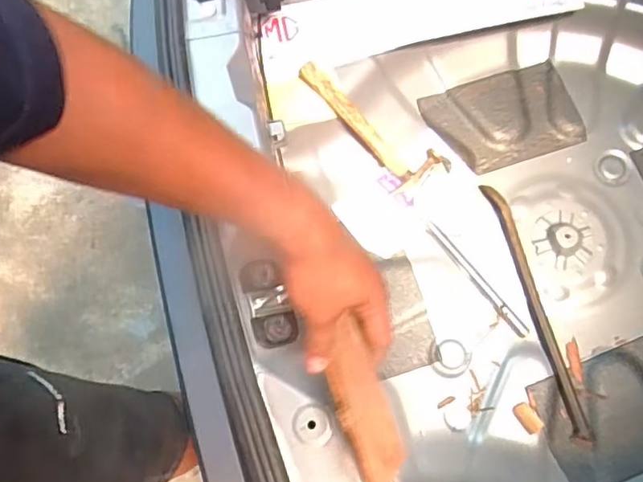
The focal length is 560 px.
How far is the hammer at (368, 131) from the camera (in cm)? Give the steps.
Opposite edges: (302, 66), (448, 171)
Physical size across the line of sight: about 26.2 cm
Apparent size = sqrt((448 - 302)^2 + (171 - 66)^2) = 180 px
Distance from the camera = focal length * physical size / apparent size = 560 * 26.2 / 180 = 81.5 cm
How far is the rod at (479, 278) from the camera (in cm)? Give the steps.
Opposite edges: (427, 223), (526, 337)
Physical size across the line of sight: about 22.0 cm
Apparent size = sqrt((526 - 427)^2 + (337 - 223)^2) = 151 px
Distance from the camera = focal length * physical size / apparent size = 560 * 22.0 / 151 = 81.6 cm
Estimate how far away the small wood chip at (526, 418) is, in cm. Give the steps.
Opposite edges: (517, 403), (539, 434)
Physical size across the line of sight: about 5.0 cm
Apparent size = sqrt((539 - 517)^2 + (434 - 403)^2) = 38 px
Distance from the camera = focal length * physical size / apparent size = 560 * 5.0 / 38 = 73.7 cm
